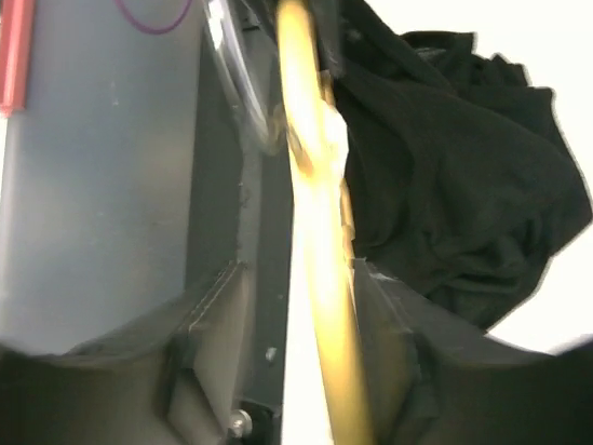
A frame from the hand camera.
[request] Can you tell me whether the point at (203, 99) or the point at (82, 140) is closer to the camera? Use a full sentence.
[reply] Between the point at (203, 99) and the point at (82, 140), the lens is nearest to the point at (203, 99).
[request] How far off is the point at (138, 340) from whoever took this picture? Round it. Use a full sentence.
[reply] From the viewpoint of this photo, the point at (138, 340) is 8 cm away.
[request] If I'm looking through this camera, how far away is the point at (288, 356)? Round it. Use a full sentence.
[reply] In camera coordinates, the point at (288, 356) has a depth of 44 cm.
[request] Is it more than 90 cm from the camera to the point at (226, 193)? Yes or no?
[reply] No.
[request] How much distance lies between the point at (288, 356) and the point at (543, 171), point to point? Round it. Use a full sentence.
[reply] From the point at (288, 356) to the point at (543, 171) it is 29 cm.
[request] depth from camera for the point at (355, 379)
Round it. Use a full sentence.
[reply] As far as I can tell, the point at (355, 379) is 11 cm from the camera.
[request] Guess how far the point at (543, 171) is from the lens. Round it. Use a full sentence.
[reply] The point at (543, 171) has a depth from the camera of 31 cm.
